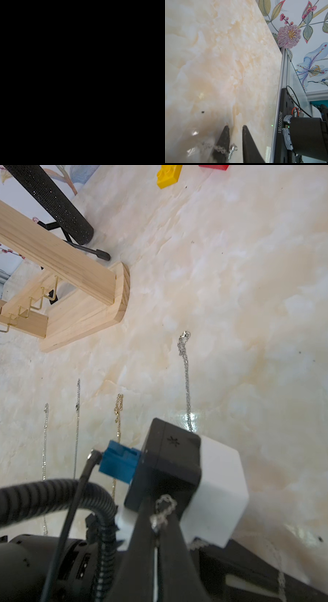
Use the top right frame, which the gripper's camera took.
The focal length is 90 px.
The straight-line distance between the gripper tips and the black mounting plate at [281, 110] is 6 inches.
